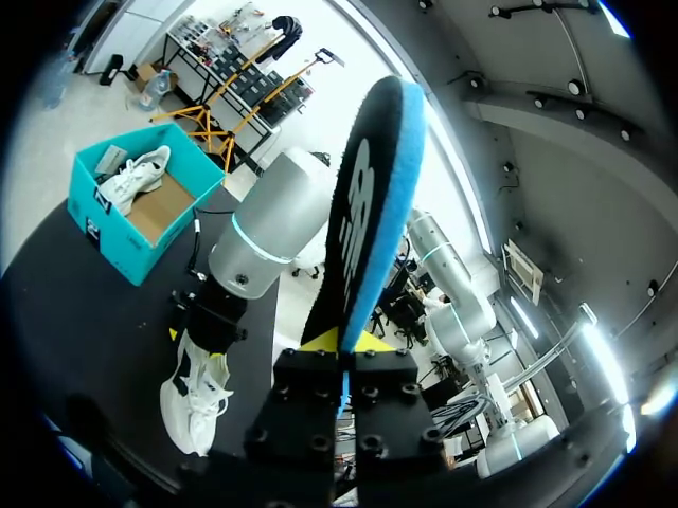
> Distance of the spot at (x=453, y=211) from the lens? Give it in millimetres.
roughly 3909 mm
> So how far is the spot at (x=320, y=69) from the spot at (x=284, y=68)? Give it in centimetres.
roughly 50.7 cm
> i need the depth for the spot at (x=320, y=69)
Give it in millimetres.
roughly 2315 mm
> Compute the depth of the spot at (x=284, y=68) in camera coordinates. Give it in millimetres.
roughly 2111 mm
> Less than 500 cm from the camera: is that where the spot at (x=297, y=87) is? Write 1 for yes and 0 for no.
1
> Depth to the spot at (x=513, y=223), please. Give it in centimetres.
roughly 386.6 cm
